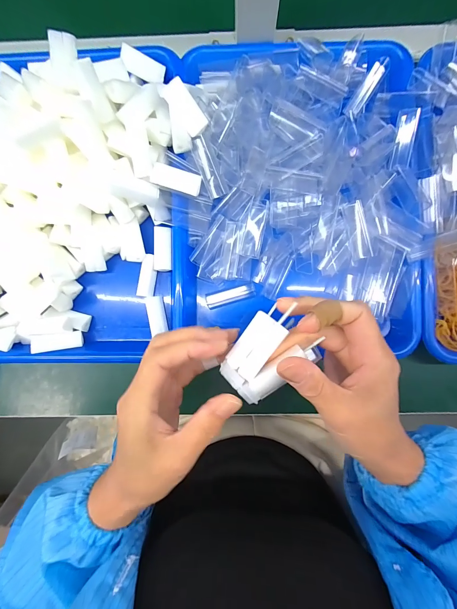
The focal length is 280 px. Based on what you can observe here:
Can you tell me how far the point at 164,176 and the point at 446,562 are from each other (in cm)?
37.6

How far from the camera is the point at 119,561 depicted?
187 millimetres

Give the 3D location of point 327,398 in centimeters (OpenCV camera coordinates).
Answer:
(6.6, 6.3, 18.7)

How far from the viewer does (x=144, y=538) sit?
21.6 cm

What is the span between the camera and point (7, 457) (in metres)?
1.07

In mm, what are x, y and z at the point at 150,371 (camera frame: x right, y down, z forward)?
(-52, 45, 188)

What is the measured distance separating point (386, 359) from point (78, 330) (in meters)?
0.29

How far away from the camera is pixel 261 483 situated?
0.29 meters

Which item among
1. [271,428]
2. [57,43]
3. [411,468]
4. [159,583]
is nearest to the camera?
[159,583]

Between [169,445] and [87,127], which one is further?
[87,127]

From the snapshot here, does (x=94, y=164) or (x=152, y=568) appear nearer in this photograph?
(x=152, y=568)

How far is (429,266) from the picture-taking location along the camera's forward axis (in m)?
0.28

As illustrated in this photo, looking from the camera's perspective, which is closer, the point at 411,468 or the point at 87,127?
the point at 411,468

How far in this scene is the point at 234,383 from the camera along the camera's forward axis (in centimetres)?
19.7

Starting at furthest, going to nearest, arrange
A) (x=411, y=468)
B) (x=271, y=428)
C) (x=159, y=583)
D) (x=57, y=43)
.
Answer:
(x=271, y=428), (x=57, y=43), (x=411, y=468), (x=159, y=583)

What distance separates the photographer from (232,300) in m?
0.31

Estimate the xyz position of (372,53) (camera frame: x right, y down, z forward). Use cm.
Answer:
(15.0, -26.1, 29.1)

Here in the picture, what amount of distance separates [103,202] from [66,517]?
26.9 cm

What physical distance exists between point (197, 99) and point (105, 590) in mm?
420

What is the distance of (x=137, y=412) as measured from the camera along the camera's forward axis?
0.622 feet

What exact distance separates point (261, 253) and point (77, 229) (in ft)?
0.63

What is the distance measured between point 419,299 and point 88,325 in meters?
0.35

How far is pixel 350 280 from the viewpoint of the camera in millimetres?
300
